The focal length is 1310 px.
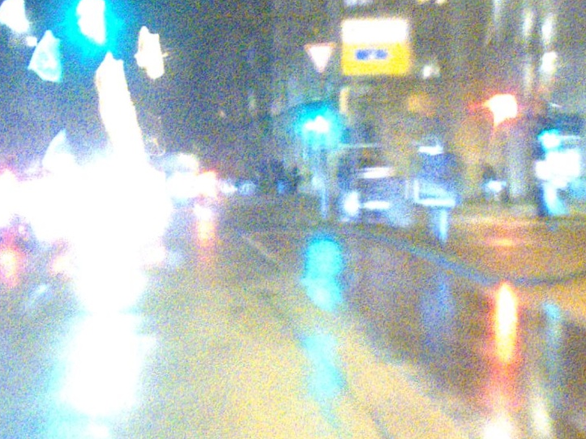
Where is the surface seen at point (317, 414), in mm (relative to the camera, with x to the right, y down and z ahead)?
(141, 1118, 7950)

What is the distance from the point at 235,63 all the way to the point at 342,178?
428cm

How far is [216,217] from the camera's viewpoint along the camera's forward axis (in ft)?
128

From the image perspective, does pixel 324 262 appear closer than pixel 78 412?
No

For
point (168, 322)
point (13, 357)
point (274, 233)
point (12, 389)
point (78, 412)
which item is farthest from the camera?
point (274, 233)

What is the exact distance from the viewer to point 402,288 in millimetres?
29086

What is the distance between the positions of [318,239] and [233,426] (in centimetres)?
2193

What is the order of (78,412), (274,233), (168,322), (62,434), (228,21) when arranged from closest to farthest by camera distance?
(62,434) < (78,412) < (168,322) < (274,233) < (228,21)

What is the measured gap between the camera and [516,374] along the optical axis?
951 centimetres

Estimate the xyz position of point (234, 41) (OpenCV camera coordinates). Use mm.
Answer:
(-1609, -4662, 35781)

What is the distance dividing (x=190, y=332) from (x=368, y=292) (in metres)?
17.9

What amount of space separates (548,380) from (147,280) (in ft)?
29.4

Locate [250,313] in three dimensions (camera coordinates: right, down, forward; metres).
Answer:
(-0.45, 0.94, 13.94)

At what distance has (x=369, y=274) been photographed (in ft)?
97.3

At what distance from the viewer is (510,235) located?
956 inches

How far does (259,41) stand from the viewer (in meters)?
35.7

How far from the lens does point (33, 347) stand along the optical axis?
11.0 metres

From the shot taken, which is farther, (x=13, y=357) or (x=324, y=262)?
(x=324, y=262)

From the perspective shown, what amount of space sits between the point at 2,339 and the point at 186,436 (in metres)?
4.54

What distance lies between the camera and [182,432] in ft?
24.4

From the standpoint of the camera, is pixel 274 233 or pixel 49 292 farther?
pixel 274 233

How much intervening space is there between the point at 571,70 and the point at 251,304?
51964 mm

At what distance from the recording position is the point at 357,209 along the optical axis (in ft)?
104
